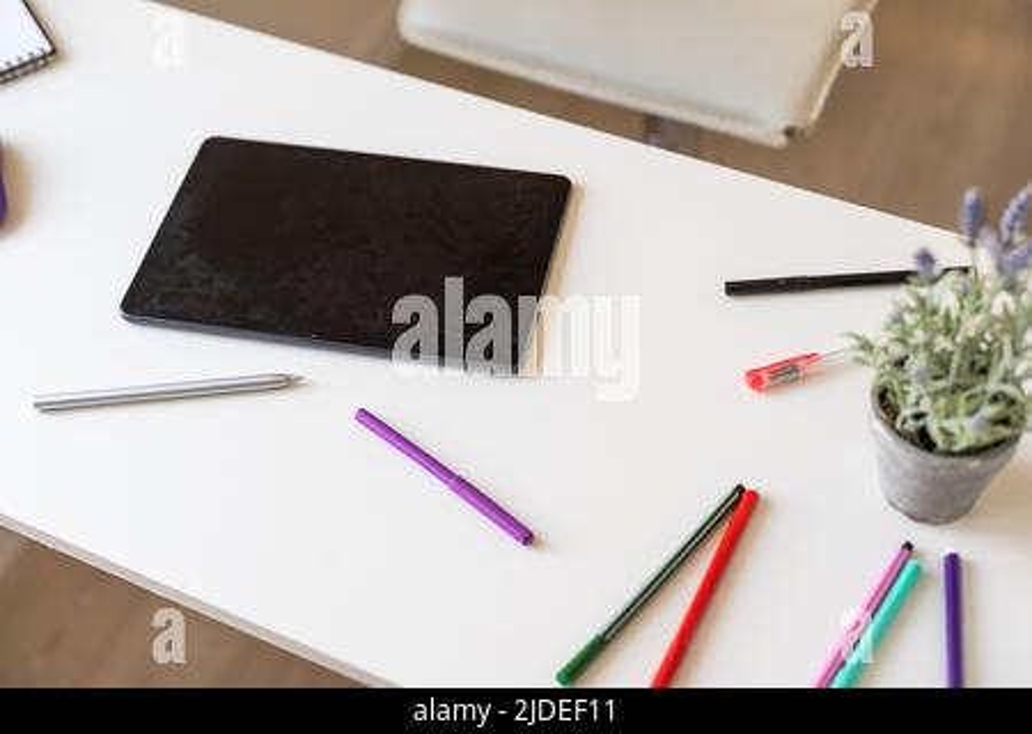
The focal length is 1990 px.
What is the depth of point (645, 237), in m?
1.269
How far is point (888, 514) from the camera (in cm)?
113.3
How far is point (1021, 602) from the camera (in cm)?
109.5
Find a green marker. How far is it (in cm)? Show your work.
Location: (647, 590)
Endpoints: (560, 682), (744, 487)
Apparent span = √((744 - 560)² + (682 - 487)²) = 268 px
Physical span ≈ 14.6 cm
Distance = focal length × physical span / apparent span = 1990 × 14.6 / 268 = 108.4 cm
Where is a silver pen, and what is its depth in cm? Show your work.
Location: (161, 393)
Endpoints: (33, 404), (301, 379)
Apparent span = √((301 - 33)² + (404 - 379)²) = 269 px
Physical span ≈ 16.4 cm
Distance = focal length × physical span / apparent span = 1990 × 16.4 / 269 = 121.3 cm
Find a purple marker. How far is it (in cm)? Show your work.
Location: (448, 478)
Endpoints: (358, 411), (533, 540)
Apparent span = √((533 - 358)² + (540 - 411)²) = 217 px
Physical span ≈ 12.5 cm
Distance = focal length × physical span / apparent span = 1990 × 12.5 / 217 = 114.6 cm
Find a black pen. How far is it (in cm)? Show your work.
Location: (819, 283)
Endpoints: (725, 290), (966, 269)
Apparent span = √((966 - 725)² + (290 - 269)²) = 242 px
Physical span ≈ 14.9 cm
Distance = focal length × physical span / apparent span = 1990 × 14.9 / 242 = 122.5 cm
